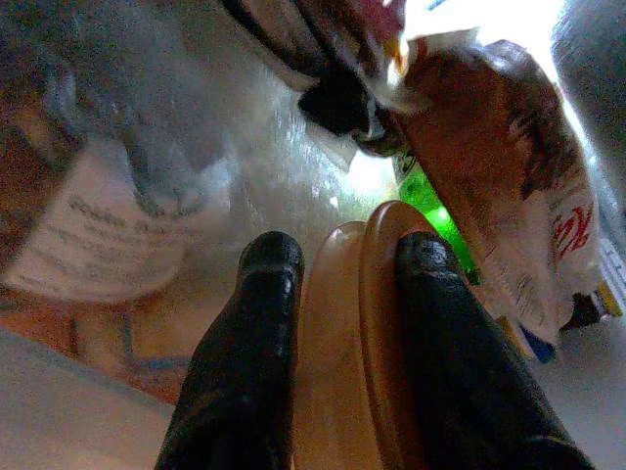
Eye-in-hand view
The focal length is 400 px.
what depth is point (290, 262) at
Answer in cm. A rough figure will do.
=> 8 cm
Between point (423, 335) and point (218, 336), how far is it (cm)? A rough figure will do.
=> 3 cm
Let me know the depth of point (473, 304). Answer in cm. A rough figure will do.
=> 7 cm
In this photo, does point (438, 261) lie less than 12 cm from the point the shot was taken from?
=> Yes
